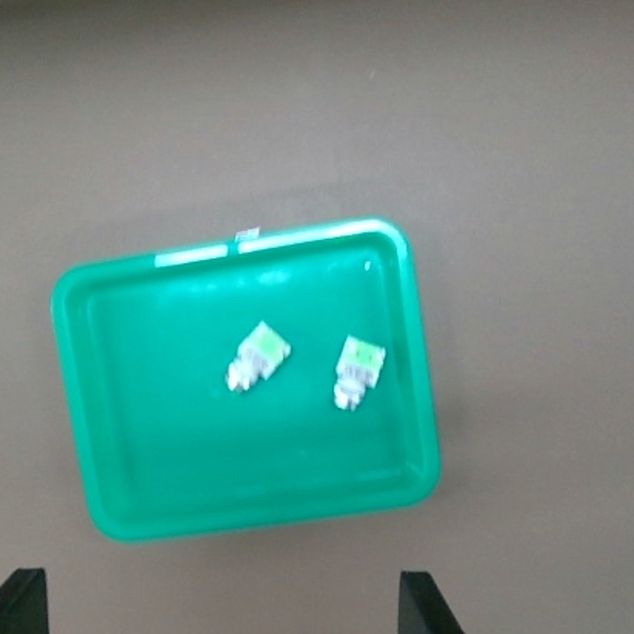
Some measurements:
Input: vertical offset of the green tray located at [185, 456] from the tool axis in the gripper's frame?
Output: Move 7.0 centimeters down.
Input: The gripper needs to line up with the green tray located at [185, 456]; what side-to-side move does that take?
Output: About 6.7 centimeters left.
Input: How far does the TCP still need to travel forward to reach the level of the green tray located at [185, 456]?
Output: About 41.8 centimeters, forward only.
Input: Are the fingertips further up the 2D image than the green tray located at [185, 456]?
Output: No.
